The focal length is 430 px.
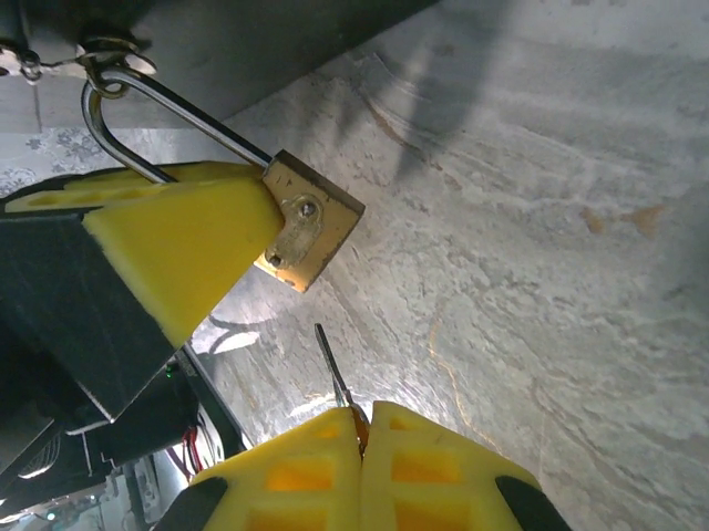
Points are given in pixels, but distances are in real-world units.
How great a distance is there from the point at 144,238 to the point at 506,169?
0.251 ft

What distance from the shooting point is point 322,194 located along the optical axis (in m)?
0.10

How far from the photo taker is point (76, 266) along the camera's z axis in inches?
3.69

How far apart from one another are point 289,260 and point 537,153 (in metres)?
0.06

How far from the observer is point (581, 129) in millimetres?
70

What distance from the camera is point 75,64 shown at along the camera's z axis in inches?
3.81

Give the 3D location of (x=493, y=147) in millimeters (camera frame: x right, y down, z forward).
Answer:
(27, -23, 84)

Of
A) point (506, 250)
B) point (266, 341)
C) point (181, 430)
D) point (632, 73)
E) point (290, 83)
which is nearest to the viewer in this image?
point (632, 73)

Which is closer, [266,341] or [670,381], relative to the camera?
[670,381]

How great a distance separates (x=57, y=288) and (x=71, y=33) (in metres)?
0.05

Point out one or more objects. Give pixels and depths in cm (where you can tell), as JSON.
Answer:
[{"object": "padlock", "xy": [314, 221], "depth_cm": 10.8}, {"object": "key", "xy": [330, 371]}]

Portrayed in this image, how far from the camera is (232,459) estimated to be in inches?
2.75

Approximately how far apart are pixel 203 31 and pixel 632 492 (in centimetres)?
12.4

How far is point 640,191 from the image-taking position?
0.211 ft

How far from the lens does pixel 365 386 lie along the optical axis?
0.452 ft

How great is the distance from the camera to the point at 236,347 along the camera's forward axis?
0.24 m

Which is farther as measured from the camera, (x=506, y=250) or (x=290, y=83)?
(x=290, y=83)

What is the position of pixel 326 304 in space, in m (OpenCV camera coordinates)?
(-0.010, 0.013, 0.150)
